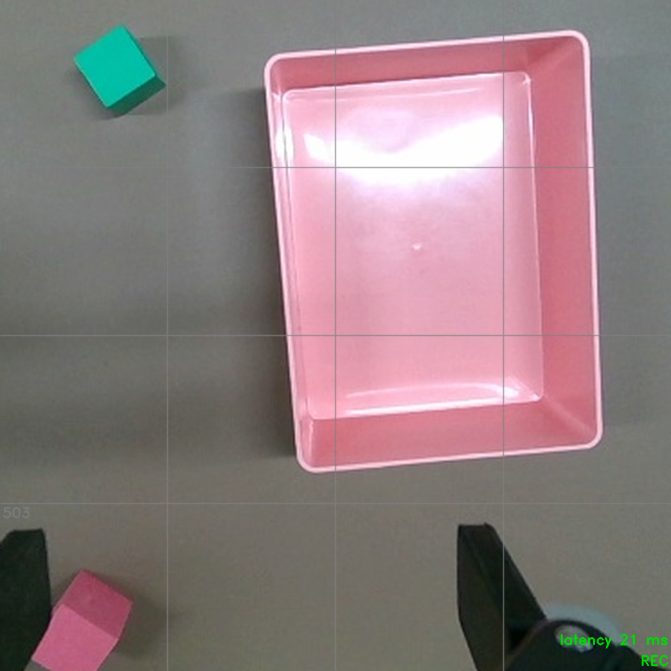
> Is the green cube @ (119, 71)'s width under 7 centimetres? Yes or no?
Yes
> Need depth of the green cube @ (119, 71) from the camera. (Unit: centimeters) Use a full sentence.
From where the picture was taken, the green cube @ (119, 71) is about 55.7 centimetres away.
